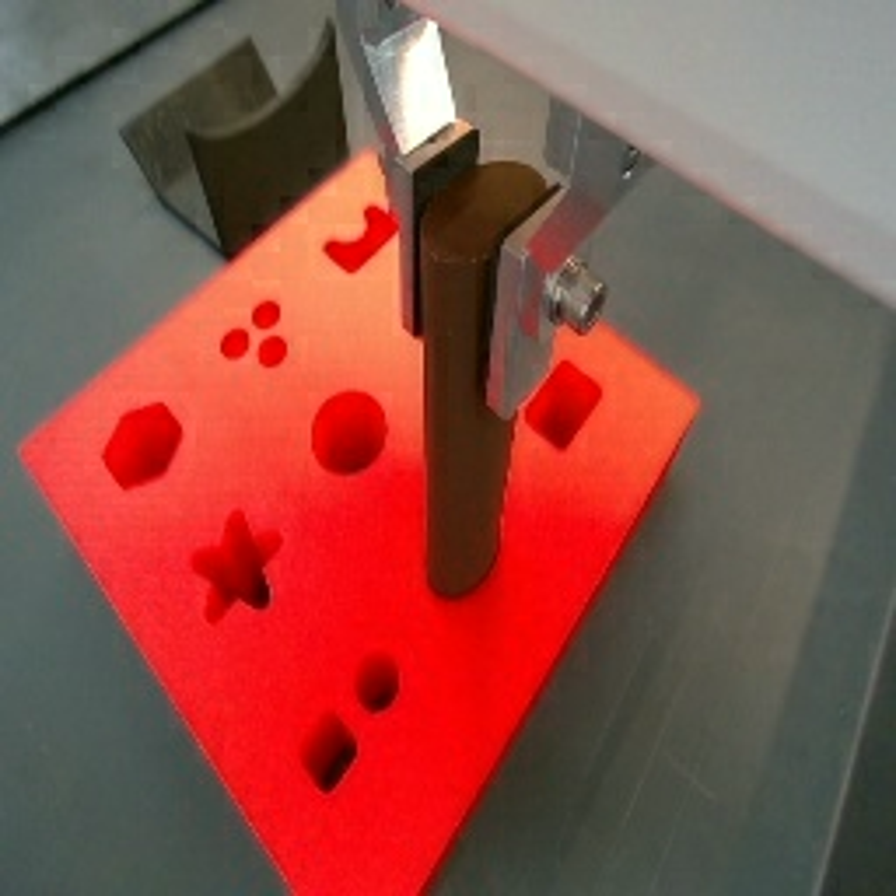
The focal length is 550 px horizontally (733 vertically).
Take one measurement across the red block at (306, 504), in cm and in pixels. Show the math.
True size ≈ 23.0 cm
Edges: (114, 367), (547, 677)
Apparent size = √((547 - 114)² + (677 - 367)²) = 533 px
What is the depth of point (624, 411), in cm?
25.7
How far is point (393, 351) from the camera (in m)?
0.273
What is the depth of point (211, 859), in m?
0.223
